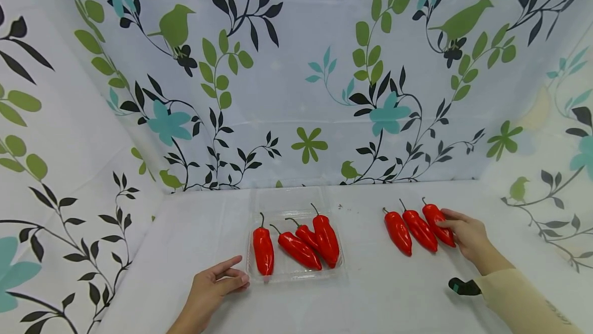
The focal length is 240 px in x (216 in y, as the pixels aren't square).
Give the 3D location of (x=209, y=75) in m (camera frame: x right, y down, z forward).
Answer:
(-0.189, -0.221, 0.537)

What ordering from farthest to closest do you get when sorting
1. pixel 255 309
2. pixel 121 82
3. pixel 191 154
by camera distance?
pixel 191 154 → pixel 121 82 → pixel 255 309

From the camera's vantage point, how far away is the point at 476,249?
47.2 centimetres

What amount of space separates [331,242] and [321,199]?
0.676 feet

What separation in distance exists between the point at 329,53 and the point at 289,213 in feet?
1.444

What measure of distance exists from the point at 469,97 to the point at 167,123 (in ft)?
2.462

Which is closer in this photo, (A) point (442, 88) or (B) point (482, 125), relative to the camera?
(A) point (442, 88)

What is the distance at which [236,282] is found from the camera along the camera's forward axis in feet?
1.486

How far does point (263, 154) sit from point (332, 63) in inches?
12.71

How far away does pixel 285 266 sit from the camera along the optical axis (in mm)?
548

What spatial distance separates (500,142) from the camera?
27.28 inches

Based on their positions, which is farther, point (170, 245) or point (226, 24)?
point (170, 245)

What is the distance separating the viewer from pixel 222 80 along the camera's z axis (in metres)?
0.554

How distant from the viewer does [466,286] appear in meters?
0.453

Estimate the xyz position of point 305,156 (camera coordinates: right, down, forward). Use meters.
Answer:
(0.027, -0.035, 0.713)

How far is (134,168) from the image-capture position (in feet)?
1.978

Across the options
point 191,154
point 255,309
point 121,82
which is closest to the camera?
point 255,309

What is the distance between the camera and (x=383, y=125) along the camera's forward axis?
63.9cm

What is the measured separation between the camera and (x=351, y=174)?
0.747m

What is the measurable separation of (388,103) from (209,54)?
42.4 cm

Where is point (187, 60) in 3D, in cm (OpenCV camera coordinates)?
(-22.4, -24.3, 50.8)

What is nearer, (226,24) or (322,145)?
(226,24)

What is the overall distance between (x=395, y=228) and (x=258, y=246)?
13.29 inches
